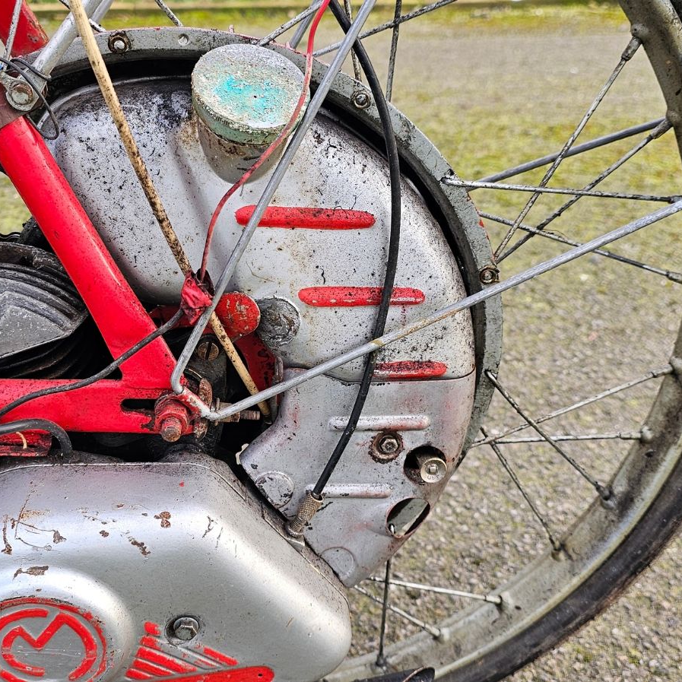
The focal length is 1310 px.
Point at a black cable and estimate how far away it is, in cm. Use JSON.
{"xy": [97, 374], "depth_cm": 67.9}
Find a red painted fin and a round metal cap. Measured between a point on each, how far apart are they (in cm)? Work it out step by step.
Red painted fin: at (307, 218), depth ≈ 67.8 cm
Round metal cap: at (245, 92), depth ≈ 63.2 cm
Offset in the image plane ≈ 6.5 cm
Depth offset = 67.8 − 63.2 = 4.6 cm
Distance = √(offset in the image plane² + depth offset²) = √(6.5² + 4.6²) = 8.0 cm
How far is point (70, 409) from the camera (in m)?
0.702
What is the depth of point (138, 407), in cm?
71.0
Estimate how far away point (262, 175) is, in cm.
66.6
